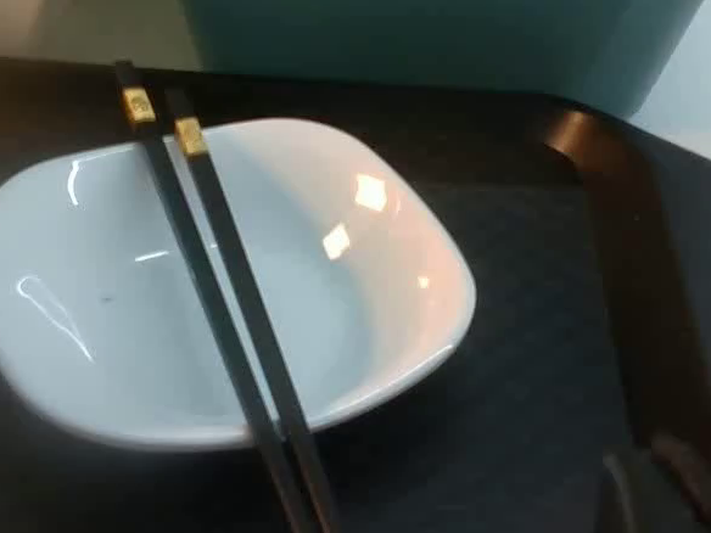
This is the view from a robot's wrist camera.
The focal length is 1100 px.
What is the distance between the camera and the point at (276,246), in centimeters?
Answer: 32.6
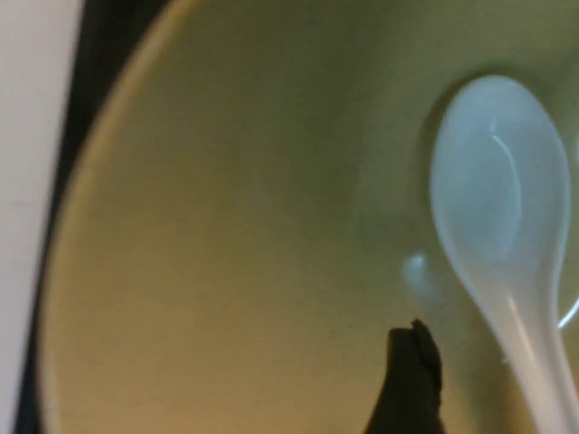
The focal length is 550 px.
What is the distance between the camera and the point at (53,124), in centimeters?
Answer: 18.0
